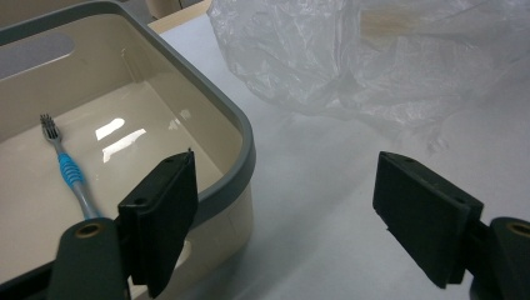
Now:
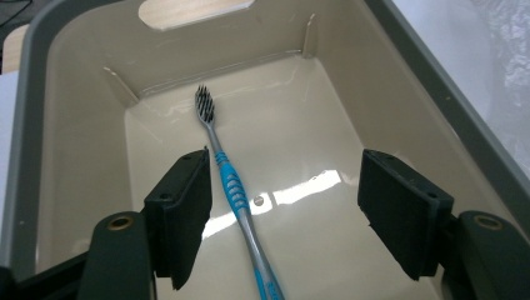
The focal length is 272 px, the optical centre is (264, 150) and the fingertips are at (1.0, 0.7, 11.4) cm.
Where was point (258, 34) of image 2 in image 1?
[89, 72]
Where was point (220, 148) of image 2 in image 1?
[63, 151]
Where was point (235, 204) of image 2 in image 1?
[70, 179]
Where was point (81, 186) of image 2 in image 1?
out of view
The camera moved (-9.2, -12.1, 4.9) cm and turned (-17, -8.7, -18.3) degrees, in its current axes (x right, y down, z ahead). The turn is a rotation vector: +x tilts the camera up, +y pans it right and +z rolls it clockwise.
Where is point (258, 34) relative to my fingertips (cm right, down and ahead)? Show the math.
Match in image 1: (89, 72)
Lens distortion: small
Corrected for the turn = (89, 72) rotated by (17, 8.7, 18.3) degrees = (167, -67)
Shift in y = -67 - 34 = -101 px
Pixels from centre = -67 - 150 = -217 px
Depth = (focal length * move down - pixels from centre * move ahead) / shift = (272 * (-12.1) - (-217) * 4.9) / (-101) = (-3291.2 - (-1063.3)) / (-101) = -2227.9 / (-101) = 22.1 cm
Right of the camera = (x - centre x) * depth / focal length = (258 - 264) * 22.1 / 272 = -0.5 cm
Down from the camera = (y - centre y) * depth / focal length = (34 - 150) * 22.1 / 272 = -9.4 cm
From the fingertips = (right, down, depth) - fingertips = (-0.5, -9.4, 22.1) - (1.0, 0.7, 11.4) = (-1.5, -10.1, 10.7) cm
If I closed now, would that point be between the fingertips? no
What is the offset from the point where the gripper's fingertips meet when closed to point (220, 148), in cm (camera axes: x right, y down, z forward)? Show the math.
Match in image 1: (63, 151)
Lens distortion: small
Corrected for the turn = (63, 151) rotated by (17, 8.7, 18.3) degrees = (130, 16)
Shift in y = 16 - 148 = -132 px
Pixels from centre = 16 - 150 = -134 px
Depth = (focal length * move down - pixels from centre * move ahead) / shift = (272 * (-12.1) - (-134) * 4.9) / (-132) = (-3291.2 - (-656.6)) / (-132) = -2634.6 / (-132) = 20.0 cm
Right of the camera = (x - centre x) * depth / focal length = (220 - 264) * 20.0 / 272 = -3.2 cm
Down from the camera = (y - centre y) * depth / focal length = (148 - 150) * 20.0 / 272 = -0.1 cm
From the fingertips = (right, down, depth) - fingertips = (-3.2, -0.1, 20.0) - (1.0, 0.7, 11.4) = (-4.2, -0.8, 8.6) cm
If I closed now, would that point be between the fingertips? no
